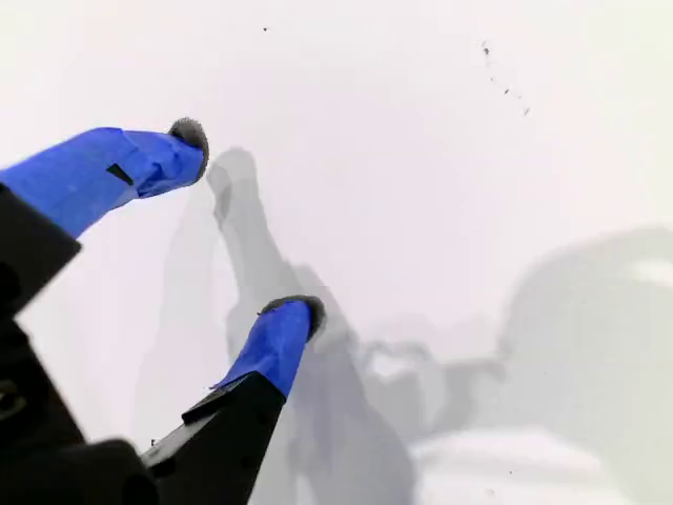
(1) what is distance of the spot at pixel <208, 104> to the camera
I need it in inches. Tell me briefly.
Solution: Estimated at 5.9 in.
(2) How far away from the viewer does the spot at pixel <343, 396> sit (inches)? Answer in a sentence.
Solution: I'd say 5.4 in.
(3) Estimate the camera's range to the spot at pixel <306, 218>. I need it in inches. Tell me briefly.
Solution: About 5.4 in from the camera.
